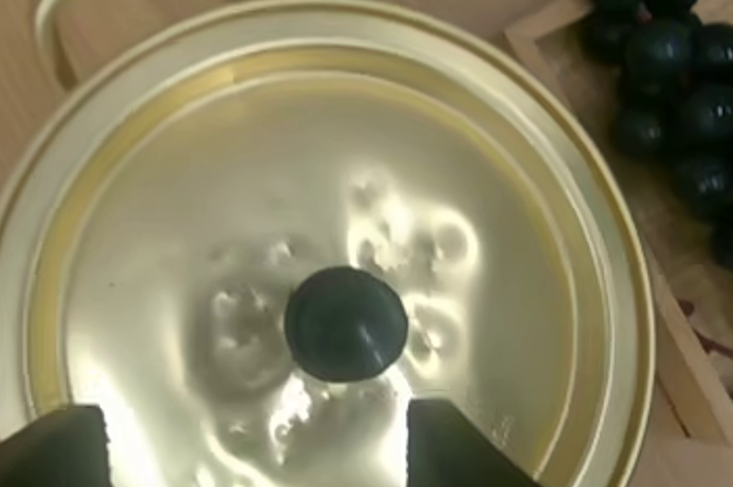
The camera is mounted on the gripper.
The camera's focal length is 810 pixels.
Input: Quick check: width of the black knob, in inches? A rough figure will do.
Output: 1 inch
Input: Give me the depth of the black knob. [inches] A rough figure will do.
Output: 7 inches
